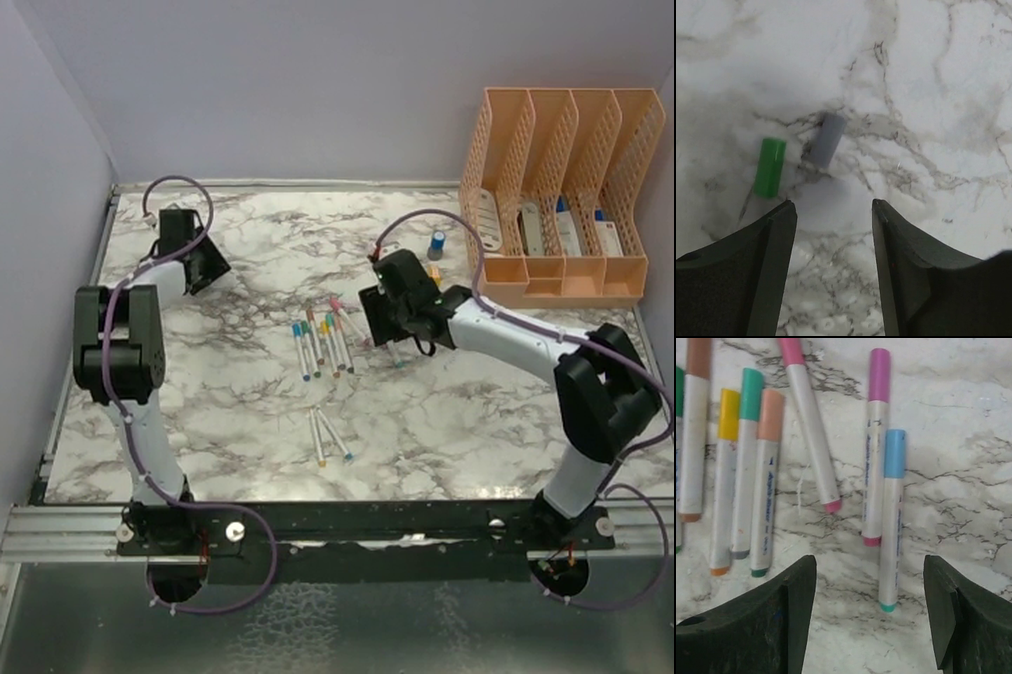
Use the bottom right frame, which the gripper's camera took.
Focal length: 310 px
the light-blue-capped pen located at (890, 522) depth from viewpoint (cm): 20.2
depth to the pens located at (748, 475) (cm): 19.7
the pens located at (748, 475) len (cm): 12.1
